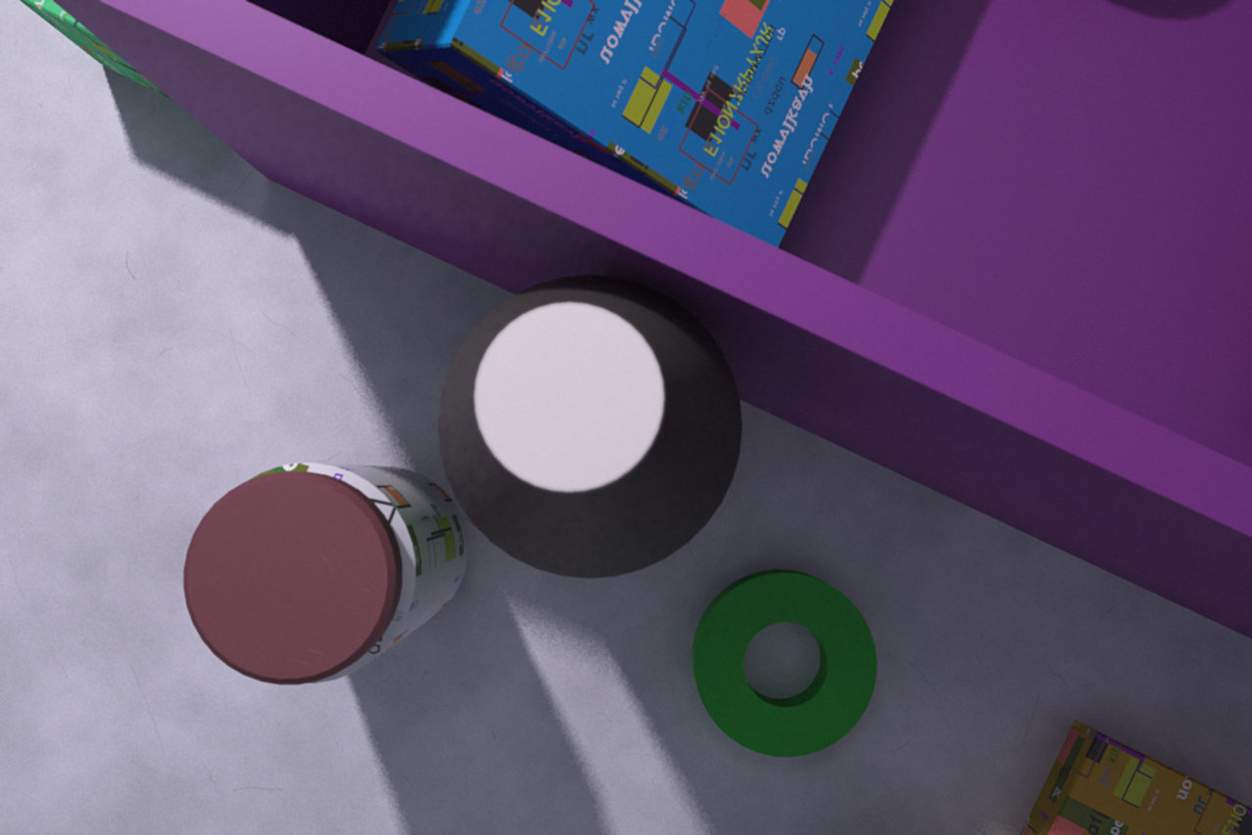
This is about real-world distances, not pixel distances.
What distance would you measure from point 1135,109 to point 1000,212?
69 mm

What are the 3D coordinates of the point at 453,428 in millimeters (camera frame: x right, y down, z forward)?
(-41, 3, 302)

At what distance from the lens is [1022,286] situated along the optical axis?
501mm

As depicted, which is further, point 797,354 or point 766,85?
point 766,85

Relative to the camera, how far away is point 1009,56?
50.5 centimetres

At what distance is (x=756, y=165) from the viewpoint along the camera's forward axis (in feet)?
1.44

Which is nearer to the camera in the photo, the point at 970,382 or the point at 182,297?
the point at 970,382

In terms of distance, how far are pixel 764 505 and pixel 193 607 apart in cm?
23.0

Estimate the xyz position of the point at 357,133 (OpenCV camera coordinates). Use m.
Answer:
(-0.064, -0.068, 0.301)

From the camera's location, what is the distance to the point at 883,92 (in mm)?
504

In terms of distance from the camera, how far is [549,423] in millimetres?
200

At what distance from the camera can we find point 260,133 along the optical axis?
1.250 ft

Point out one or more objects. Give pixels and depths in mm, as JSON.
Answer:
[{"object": "jar", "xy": [321, 568], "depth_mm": 351}]

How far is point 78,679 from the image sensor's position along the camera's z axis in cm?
49.7

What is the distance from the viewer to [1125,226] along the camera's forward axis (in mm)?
502

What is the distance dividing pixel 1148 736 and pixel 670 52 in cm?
32.1

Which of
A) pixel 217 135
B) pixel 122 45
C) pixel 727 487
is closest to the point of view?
pixel 727 487

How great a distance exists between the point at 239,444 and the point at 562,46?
214mm
